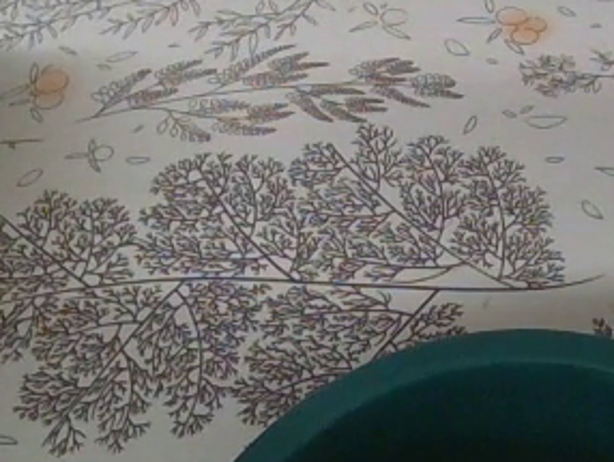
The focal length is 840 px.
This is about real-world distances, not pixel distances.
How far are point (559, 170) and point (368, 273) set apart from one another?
0.194ft

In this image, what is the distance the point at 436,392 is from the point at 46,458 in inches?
4.05

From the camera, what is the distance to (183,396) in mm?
192

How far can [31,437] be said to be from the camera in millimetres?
191

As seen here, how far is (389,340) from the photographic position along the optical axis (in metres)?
0.19

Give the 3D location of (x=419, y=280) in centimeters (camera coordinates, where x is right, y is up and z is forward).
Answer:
(2.7, -1.2, 20.3)

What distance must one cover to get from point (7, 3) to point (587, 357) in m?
0.24

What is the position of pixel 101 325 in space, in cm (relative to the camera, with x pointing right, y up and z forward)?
(-4.8, -2.2, 20.5)

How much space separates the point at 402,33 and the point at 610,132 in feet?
0.23

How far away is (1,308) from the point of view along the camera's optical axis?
8.31 inches

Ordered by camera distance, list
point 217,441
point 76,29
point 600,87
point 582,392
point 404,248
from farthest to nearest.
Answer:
point 76,29 → point 600,87 → point 404,248 → point 217,441 → point 582,392

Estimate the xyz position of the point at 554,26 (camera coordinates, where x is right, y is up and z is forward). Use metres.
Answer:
(0.077, 0.063, 0.250)

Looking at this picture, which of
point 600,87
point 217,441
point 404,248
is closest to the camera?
point 217,441

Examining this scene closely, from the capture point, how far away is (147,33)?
0.872ft

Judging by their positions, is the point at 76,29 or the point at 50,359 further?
the point at 76,29

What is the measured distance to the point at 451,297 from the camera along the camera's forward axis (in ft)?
0.65

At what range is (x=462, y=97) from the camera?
236mm

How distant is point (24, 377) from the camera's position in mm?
200

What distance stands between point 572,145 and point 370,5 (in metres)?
0.08

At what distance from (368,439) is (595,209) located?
4.45 inches

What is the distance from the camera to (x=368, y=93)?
24.1 centimetres

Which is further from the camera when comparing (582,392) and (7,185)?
(7,185)

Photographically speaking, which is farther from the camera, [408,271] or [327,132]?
[327,132]
